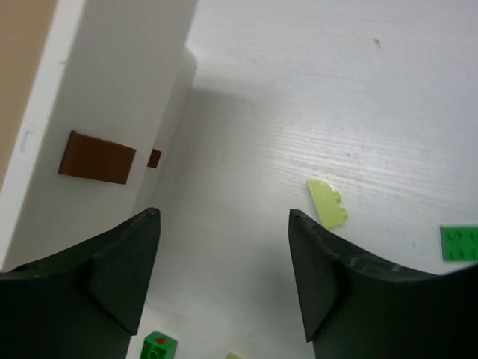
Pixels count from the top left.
To be in the horizontal centre of the wrist-camera image, the yellow-green lego at <332, 215> would need to be nudged to the left.
Horizontal side of the fingertips where the green lego at <458, 239> appears: right
